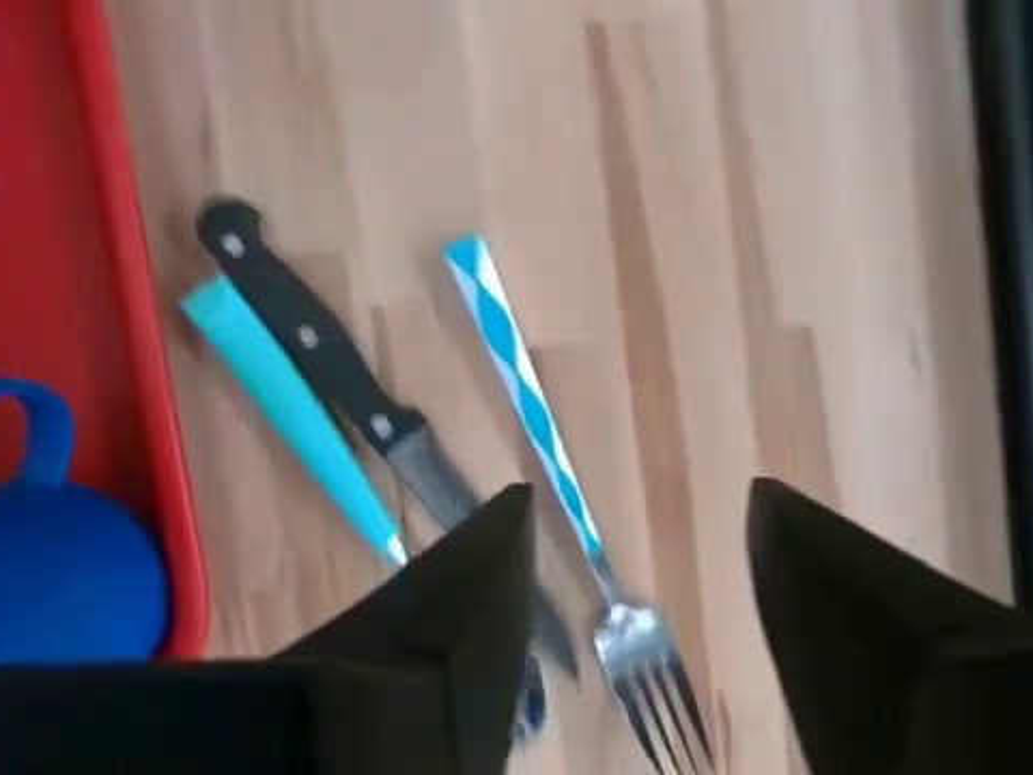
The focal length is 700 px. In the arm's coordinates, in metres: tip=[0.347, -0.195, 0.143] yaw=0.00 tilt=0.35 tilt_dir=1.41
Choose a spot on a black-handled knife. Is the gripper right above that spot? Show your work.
Black-handled knife: at (298, 319)
Where the gripper would land: (575, 432)
Gap right in the image: about -0.096 m
Gap up in the image: about 0.040 m
Image right, in the arm's axes = (cos(yaw), sin(yaw)) = (cos(0.00), sin(0.00)) = (1.000, 0.000)
Image up, in the arm's axes = (-sin(yaw), cos(yaw)) = (0.000, 1.000)
Move = gap right * image right + gap up * image up = -0.096 * (1.000, 0.000) + 0.040 * (0.000, 1.000) = (-0.096, 0.040) m
Goal = tip + move = (0.347, -0.195) + (-0.096, 0.040) = (0.251, -0.155) m
Length of the move = sqrt((-0.096)^2 + 0.040^2) = 0.104 m
Lined up (within 0.02 m)? 0.104 >= 0.02, so no
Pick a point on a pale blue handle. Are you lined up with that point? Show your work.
Pale blue handle: at (470, 259)
Where the gripper would land: (575, 432)
Gap right in the image: about -0.037 m
Gap up in the image: about 0.061 m
Image right, in the arm's axes = (cos(yaw), sin(yaw)) = (cos(0.00), sin(0.00)) = (1.000, 0.000)
Image up, in the arm's axes = (-sin(yaw), cos(yaw)) = (0.000, 1.000)
Move = gap right * image right + gap up * image up = -0.037 * (1.000, 0.000) + 0.061 * (0.000, 1.000) = (-0.037, 0.061) m
Goal = tip + move = (0.347, -0.195) + (-0.037, 0.061) = (0.310, -0.134) m
Length of the move = sqrt((-0.037)^2 + 0.061^2) = 0.071 m
Lined up (within 0.02 m)? 0.071 >= 0.02, so no
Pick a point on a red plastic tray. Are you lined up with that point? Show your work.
Red plastic tray: at (11, 283)
Where the gripper would land: (575, 432)
Gap right in the image: about -0.196 m
Gap up in the image: about 0.052 m
Image right, in the arm's axes = (cos(yaw), sin(yaw)) = (cos(0.00), sin(0.00)) = (1.000, 0.000)
Image up, in the arm's axes = (-sin(yaw), cos(yaw)) = (0.000, 1.000)
Move = gap right * image right + gap up * image up = -0.196 * (1.000, 0.000) + 0.052 * (0.000, 1.000) = (-0.196, 0.052) m
Goal = tip + move = (0.347, -0.195) + (-0.196, 0.052) = (0.151, -0.143) m
Length of the move = sqrt((-0.196)^2 + 0.052^2) = 0.203 m
Lined up (within 0.02 m)? 0.203 >= 0.02, so no
